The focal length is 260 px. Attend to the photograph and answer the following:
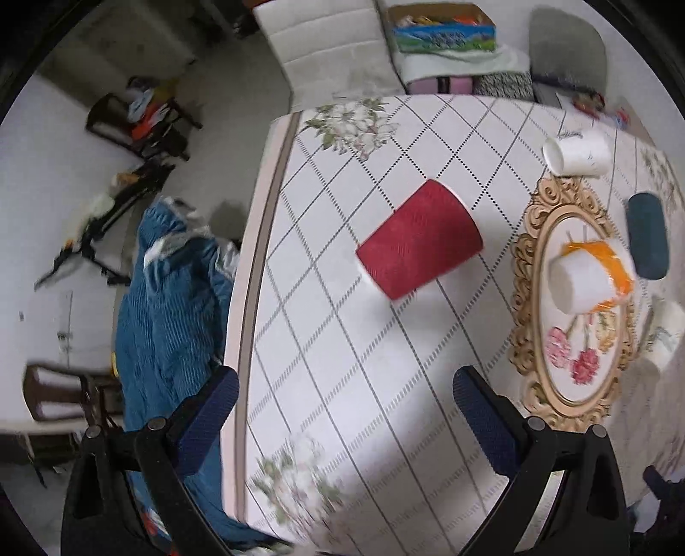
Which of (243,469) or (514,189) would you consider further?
(243,469)

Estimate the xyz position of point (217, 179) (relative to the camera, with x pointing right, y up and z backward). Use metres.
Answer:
(-0.826, 0.718, -1.451)

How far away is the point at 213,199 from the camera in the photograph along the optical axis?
141.9 cm

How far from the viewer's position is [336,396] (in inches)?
11.04

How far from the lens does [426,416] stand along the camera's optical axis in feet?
0.82

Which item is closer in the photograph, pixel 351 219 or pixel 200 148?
pixel 351 219

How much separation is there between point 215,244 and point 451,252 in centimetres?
76.8

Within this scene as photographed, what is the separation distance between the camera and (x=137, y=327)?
802mm

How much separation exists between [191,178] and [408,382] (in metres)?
1.97

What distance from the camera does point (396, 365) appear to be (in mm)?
269

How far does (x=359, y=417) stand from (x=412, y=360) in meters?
0.09

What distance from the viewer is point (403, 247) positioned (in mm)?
224

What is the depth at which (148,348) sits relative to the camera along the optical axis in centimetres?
78.3

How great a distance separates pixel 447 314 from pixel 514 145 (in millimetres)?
263

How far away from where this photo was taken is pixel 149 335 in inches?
30.47

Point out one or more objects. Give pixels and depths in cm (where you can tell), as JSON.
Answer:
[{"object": "white chair", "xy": [330, 47]}, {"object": "plain white cup", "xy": [578, 152]}, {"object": "table", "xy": [326, 351], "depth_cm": 29.3}, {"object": "red cup", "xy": [420, 240], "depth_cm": 21.9}]

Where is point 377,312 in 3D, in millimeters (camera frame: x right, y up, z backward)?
(36, -24, -285)

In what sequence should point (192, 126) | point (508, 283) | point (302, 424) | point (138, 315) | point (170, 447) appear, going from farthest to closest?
point (192, 126) > point (138, 315) > point (302, 424) > point (508, 283) > point (170, 447)
